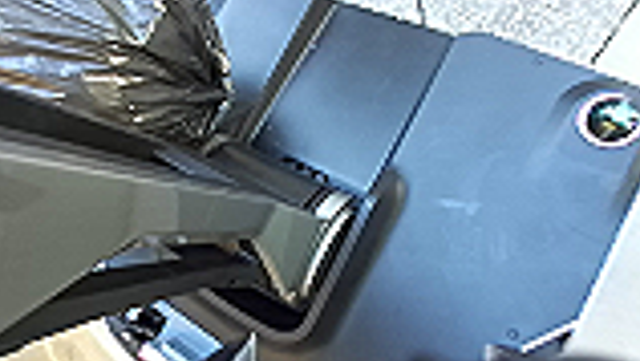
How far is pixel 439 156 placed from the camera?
0.414m

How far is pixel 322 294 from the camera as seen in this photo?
38.1 cm

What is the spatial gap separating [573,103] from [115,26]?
0.432 metres

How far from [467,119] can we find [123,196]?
0.376 meters

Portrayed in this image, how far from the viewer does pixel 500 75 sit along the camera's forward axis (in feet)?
1.365

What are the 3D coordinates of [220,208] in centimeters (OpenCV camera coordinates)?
(-5.5, 1.6, 20.4)

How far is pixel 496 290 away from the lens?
0.374 metres

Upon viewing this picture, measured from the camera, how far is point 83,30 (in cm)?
26.0

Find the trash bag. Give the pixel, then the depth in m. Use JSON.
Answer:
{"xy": [176, 66], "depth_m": 0.315}

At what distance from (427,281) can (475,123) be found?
0.184m

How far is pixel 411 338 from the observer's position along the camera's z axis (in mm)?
383

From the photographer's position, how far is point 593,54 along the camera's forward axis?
2.036 feet

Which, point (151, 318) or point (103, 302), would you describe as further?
point (151, 318)

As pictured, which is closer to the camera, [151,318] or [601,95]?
[601,95]

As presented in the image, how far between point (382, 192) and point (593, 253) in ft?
0.694

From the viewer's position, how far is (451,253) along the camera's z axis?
0.389 m

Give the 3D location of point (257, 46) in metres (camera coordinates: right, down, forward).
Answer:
(-0.092, -0.196, 0.536)

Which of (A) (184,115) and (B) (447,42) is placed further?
(B) (447,42)
